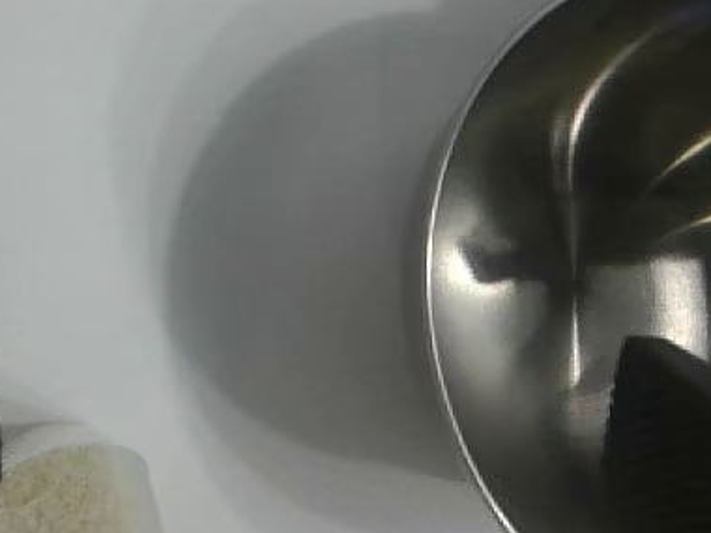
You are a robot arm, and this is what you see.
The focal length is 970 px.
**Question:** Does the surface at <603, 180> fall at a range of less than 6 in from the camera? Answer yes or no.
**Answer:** No

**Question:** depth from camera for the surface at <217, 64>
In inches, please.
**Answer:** 14 in

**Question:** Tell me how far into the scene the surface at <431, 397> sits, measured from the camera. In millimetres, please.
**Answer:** 378 mm

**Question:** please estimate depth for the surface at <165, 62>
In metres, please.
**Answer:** 0.34 m

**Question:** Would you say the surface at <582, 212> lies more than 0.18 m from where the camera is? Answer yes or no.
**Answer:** Yes

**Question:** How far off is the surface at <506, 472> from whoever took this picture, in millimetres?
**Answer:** 345 mm

